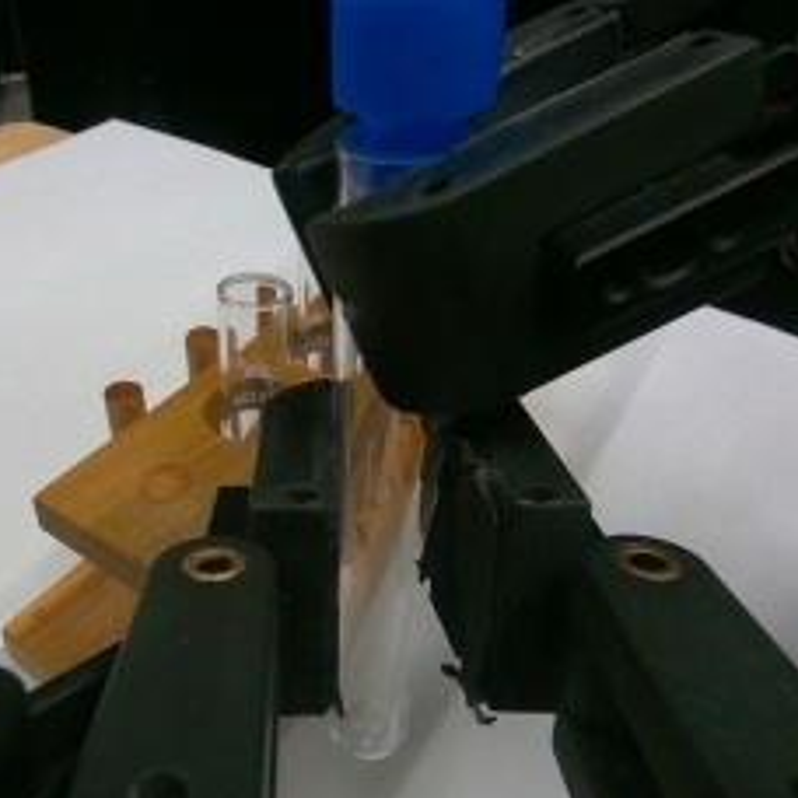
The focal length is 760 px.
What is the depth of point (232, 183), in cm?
45.1
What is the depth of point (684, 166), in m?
0.069
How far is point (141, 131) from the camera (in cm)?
50.6
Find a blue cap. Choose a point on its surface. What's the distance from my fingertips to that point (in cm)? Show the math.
Where the fingertips would meet: at (379, 471), depth ≈ 11.4 cm
Blue cap: at (421, 47), depth ≈ 6.2 cm
Ahead = object depth − fingertip depth = 6.2 − 11.4 = -5.2 cm
Right of the fingertips ≈ -0.1 cm
Down from the fingertips ≈ -3.8 cm
Straight-line distance = √(ahead² + right² + down²) = √((-5.2)² + (-0.1)² + (-3.8)²) = 6.4 cm
